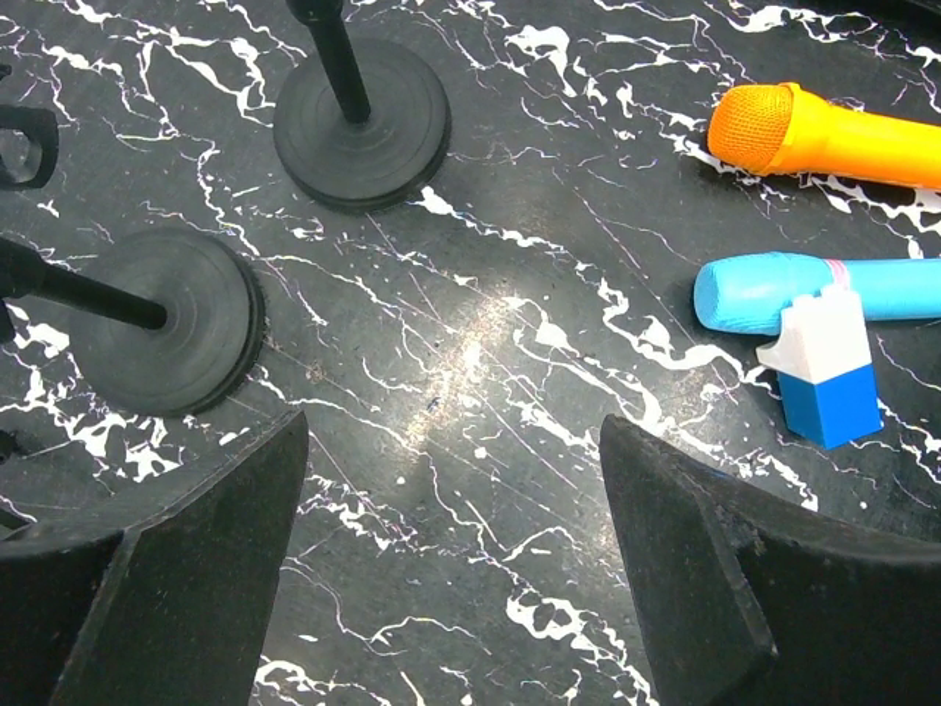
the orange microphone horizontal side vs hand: Right
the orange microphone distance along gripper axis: 0.209 meters
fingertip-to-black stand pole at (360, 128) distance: 0.256 meters
